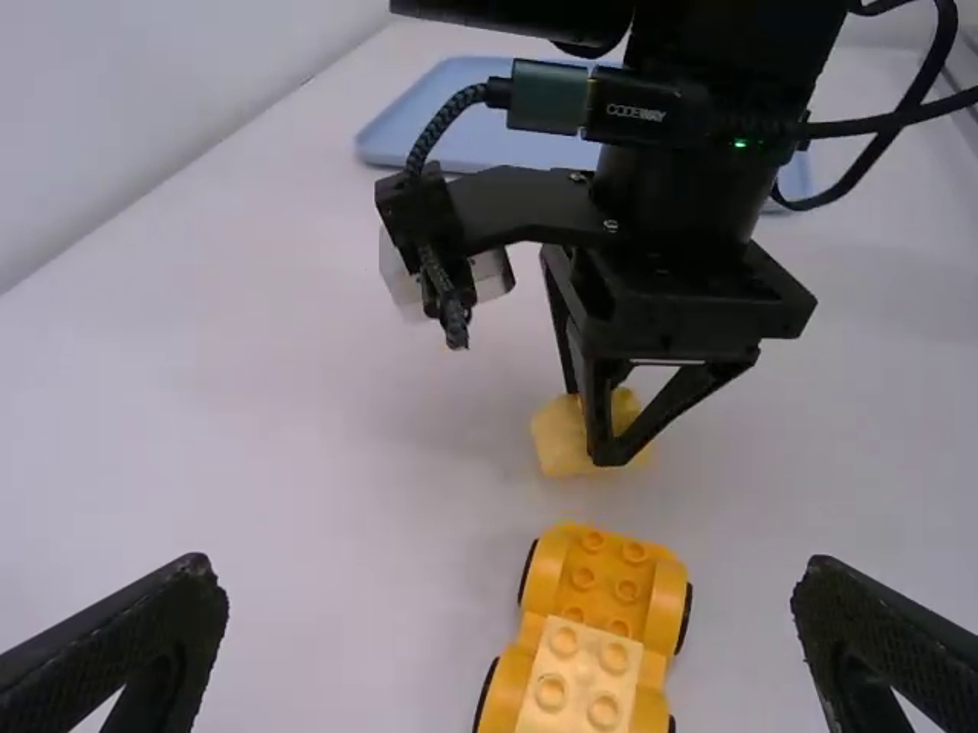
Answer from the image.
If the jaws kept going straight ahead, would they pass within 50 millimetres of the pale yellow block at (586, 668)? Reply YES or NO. NO
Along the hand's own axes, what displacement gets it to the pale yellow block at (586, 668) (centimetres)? 2.5 centimetres right / 8.9 centimetres down / 5.4 centimetres forward.
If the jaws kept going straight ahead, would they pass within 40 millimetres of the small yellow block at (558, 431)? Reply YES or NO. NO
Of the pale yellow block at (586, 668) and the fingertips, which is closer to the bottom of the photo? The pale yellow block at (586, 668).
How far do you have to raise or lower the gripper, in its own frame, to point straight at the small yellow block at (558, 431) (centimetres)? 6.6 centimetres down.
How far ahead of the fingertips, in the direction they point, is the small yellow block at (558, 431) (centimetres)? Roughly 15.4 centimetres.
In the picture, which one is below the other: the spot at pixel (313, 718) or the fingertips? The spot at pixel (313, 718).
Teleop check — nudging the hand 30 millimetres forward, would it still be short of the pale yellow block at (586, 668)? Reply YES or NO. YES
